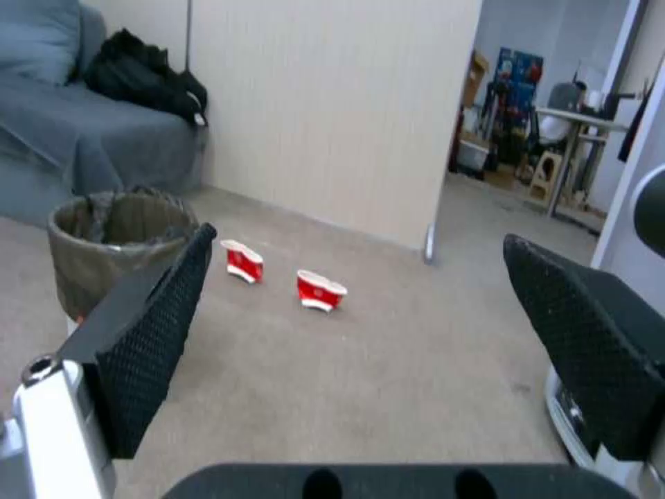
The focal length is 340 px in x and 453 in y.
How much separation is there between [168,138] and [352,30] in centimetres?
85.8

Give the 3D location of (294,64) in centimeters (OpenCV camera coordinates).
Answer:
(-18.4, -65.7, 156.7)

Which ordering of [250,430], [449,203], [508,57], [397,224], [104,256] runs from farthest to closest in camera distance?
[508,57] → [449,203] → [397,224] → [250,430] → [104,256]

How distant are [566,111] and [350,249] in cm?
269.5

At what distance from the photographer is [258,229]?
4.804 feet

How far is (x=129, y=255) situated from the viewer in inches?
21.60

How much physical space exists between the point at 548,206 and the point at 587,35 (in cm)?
496.3

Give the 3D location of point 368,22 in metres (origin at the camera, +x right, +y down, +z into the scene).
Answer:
(0.154, -0.762, 1.487)

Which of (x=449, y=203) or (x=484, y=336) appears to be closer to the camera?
(x=484, y=336)

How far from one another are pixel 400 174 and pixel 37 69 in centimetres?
158.2

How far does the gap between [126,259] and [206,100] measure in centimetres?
125.8

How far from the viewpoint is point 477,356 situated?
1032 mm

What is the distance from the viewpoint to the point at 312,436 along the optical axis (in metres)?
0.673

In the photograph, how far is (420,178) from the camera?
162.4 centimetres

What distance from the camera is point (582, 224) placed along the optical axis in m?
3.396

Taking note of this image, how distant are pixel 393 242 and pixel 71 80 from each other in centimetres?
157.6

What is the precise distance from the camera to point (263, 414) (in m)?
0.693

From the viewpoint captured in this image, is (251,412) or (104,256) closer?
(104,256)

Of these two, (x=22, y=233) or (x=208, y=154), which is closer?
(x=22, y=233)

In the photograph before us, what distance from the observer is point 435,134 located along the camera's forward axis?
157.0cm

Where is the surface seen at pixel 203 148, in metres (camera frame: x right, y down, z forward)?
(-0.651, -0.391, 1.688)

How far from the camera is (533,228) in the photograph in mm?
2791

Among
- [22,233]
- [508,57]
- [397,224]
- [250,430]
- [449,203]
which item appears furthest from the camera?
[508,57]
